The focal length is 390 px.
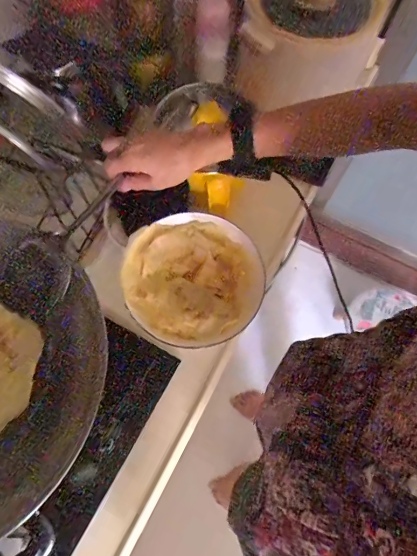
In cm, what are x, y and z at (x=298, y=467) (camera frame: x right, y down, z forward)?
(10.8, 22.8, 46.5)

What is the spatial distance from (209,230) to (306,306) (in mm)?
781

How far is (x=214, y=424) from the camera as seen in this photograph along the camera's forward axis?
1342 mm

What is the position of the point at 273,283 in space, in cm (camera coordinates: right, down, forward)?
(21.2, 1.8, 126.1)

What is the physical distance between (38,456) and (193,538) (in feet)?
2.975

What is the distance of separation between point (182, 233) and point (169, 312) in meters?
0.125

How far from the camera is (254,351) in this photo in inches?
52.87

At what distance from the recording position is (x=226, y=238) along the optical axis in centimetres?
56.8

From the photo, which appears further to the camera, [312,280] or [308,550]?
[312,280]

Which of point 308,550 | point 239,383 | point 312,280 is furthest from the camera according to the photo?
point 239,383

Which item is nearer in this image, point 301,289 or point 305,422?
point 305,422

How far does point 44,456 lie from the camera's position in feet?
1.655

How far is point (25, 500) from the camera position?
0.467m

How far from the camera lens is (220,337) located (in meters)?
0.522

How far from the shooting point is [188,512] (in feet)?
4.023

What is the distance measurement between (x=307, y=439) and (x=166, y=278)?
0.938 ft

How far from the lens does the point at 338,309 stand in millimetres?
1249

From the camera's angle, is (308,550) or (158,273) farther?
(158,273)

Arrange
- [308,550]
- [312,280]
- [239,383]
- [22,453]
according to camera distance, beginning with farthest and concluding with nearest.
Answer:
[239,383] > [312,280] > [22,453] > [308,550]

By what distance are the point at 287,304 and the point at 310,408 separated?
806 mm

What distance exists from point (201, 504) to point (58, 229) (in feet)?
3.527

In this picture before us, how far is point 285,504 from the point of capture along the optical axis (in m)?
0.474

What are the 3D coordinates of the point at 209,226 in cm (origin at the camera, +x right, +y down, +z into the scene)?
(0.1, -7.7, 57.6)
